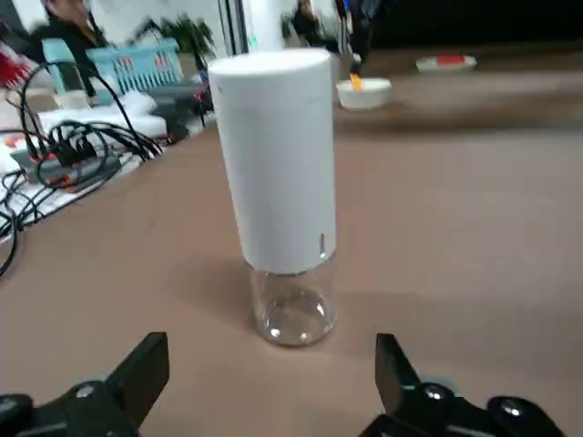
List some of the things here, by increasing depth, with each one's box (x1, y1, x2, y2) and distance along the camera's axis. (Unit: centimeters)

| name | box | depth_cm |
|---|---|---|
| white cylindrical grinder | [209, 49, 336, 344] | 15.7 |
| white bowl | [337, 78, 392, 111] | 74.7 |
| white bowl | [416, 56, 477, 72] | 114.4 |
| blue plastic basket | [87, 39, 182, 94] | 116.5 |

